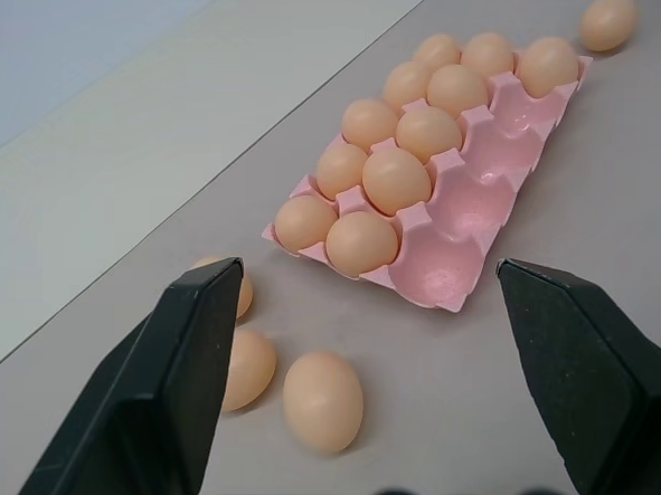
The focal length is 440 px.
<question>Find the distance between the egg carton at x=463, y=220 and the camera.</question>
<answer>Approximately 268 millimetres.</answer>
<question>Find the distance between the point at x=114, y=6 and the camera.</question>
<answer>Approximately 609 millimetres.</answer>
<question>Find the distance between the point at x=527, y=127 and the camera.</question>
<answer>Approximately 293 millimetres.</answer>
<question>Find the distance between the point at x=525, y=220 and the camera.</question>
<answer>Approximately 265 millimetres.</answer>
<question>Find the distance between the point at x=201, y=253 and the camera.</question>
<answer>Approximately 330 millimetres.</answer>
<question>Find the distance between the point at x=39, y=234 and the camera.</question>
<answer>Approximately 419 millimetres.</answer>
